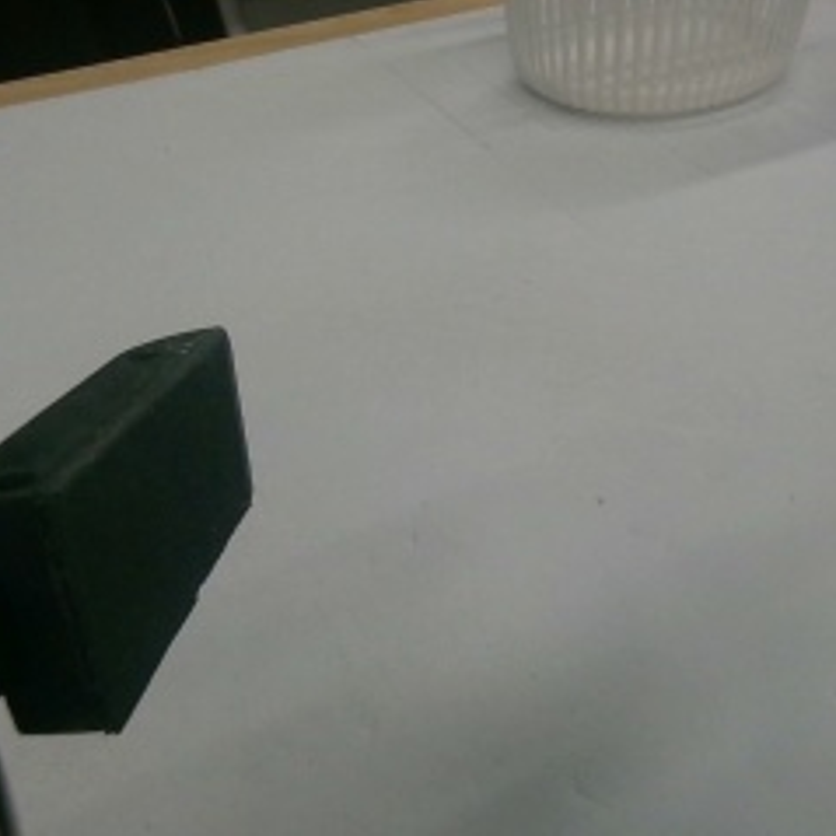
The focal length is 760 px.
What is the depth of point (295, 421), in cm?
19.2
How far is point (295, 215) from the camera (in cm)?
26.5
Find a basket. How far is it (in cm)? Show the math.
Position in the image: (634, 57)
Edges: (512, 55), (792, 55)
Size in pixels = 792 - 512 = 280 px
True size ≈ 11.7 cm
Depth = focal length × true size / size in pixels = 760 × 11.7 / 280 = 31.8 cm
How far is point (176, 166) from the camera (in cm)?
29.3
